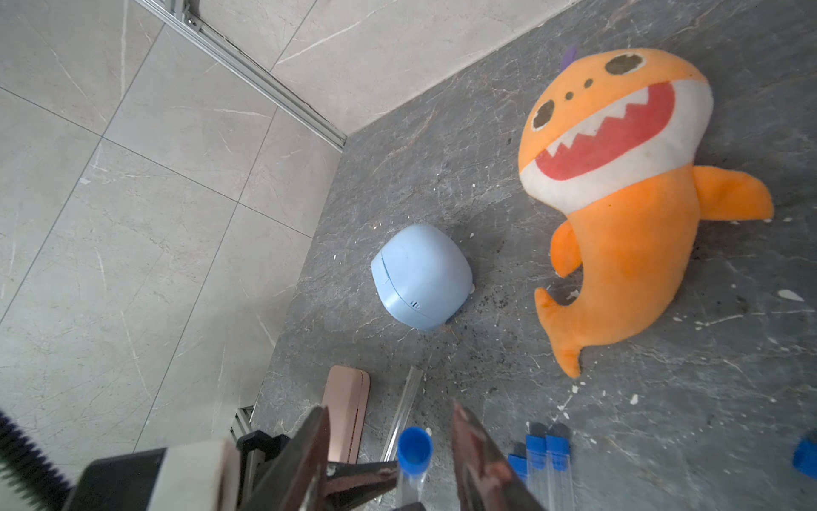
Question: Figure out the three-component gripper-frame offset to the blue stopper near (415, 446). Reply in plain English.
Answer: It's 9 millimeters to the right, 39 millimeters down and 15 millimeters forward.

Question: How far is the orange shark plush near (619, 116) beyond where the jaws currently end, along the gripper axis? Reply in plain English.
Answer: It's 145 millimeters.

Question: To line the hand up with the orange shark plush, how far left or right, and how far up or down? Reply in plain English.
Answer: 148 millimeters to the right and 81 millimeters up.

